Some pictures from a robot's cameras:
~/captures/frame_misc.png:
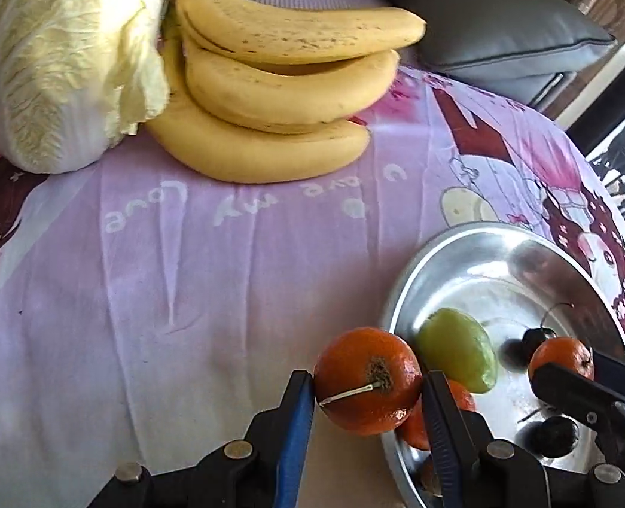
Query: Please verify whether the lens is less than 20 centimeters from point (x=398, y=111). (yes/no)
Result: no
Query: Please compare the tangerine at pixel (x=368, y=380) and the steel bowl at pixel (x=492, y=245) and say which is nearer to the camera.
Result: the tangerine
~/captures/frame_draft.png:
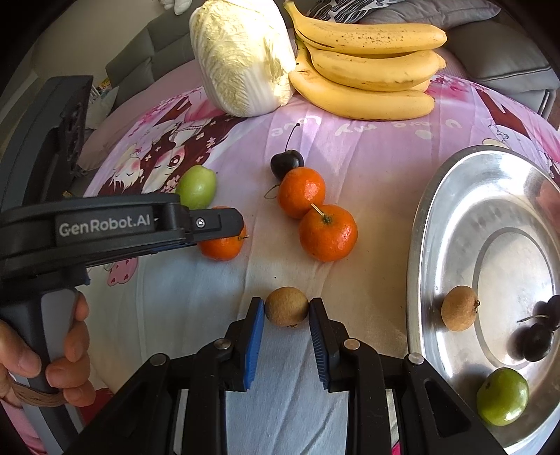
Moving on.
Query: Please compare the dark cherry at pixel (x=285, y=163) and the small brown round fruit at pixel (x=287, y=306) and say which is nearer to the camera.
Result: the small brown round fruit
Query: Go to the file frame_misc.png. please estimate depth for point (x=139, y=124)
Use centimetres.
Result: 23.3 centimeters
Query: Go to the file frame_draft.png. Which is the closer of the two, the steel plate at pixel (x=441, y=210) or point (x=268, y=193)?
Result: the steel plate at pixel (x=441, y=210)
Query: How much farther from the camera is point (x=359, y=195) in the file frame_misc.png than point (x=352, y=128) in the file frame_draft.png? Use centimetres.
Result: 6.5 centimeters
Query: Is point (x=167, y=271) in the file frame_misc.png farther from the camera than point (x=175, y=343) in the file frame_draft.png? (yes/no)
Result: yes
